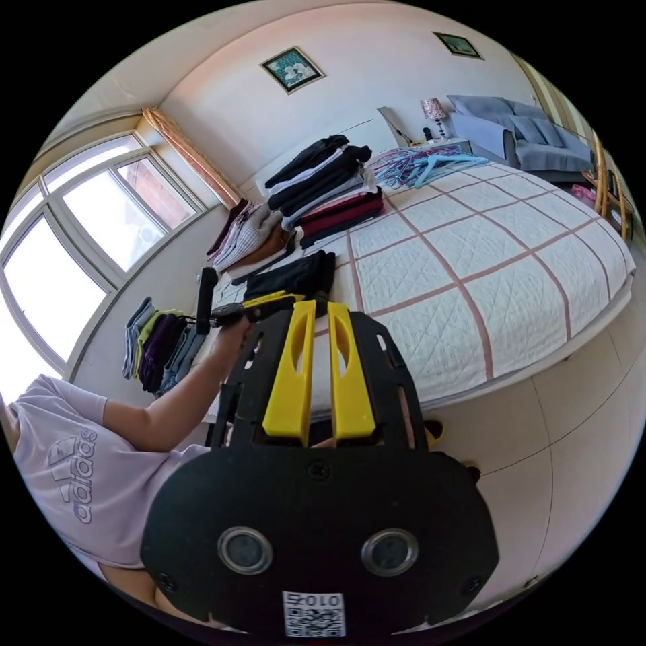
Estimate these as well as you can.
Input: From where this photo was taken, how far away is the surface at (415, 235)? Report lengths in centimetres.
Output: 40.1 centimetres
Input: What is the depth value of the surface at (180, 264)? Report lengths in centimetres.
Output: 117.7 centimetres
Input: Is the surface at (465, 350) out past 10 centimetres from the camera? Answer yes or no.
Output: yes
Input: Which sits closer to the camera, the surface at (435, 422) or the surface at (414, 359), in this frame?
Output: the surface at (414, 359)
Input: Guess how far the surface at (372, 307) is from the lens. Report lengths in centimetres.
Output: 34.4 centimetres
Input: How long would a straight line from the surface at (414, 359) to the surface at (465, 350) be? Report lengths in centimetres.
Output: 8.2 centimetres
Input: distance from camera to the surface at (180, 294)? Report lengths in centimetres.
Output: 113.4 centimetres
